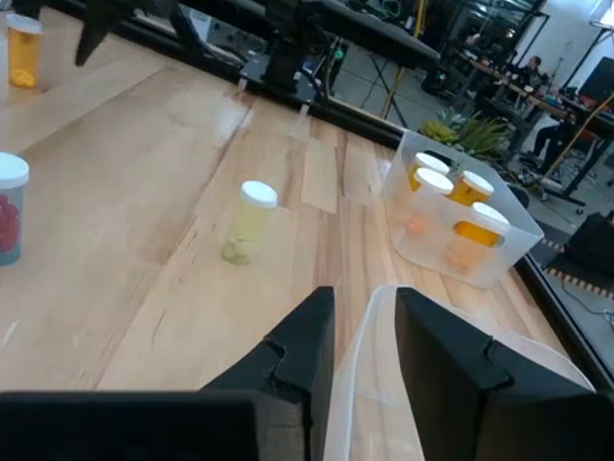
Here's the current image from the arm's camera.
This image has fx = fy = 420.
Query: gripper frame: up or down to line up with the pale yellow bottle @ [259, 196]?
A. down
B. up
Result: A. down
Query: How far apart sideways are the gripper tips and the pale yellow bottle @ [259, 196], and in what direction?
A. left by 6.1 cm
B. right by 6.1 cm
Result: A. left by 6.1 cm
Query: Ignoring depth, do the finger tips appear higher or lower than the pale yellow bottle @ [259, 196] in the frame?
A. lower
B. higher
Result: A. lower
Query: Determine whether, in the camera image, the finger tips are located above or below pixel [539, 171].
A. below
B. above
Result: A. below
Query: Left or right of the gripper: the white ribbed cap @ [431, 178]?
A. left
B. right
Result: B. right
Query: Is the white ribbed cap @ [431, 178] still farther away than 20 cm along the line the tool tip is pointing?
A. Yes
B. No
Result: A. Yes
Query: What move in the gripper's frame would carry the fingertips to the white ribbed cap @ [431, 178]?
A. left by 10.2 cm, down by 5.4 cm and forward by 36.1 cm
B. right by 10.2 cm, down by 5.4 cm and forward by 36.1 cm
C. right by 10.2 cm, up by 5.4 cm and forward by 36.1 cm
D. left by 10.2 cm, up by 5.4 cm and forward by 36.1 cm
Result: B. right by 10.2 cm, down by 5.4 cm and forward by 36.1 cm
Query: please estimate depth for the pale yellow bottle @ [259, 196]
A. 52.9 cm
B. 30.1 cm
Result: B. 30.1 cm
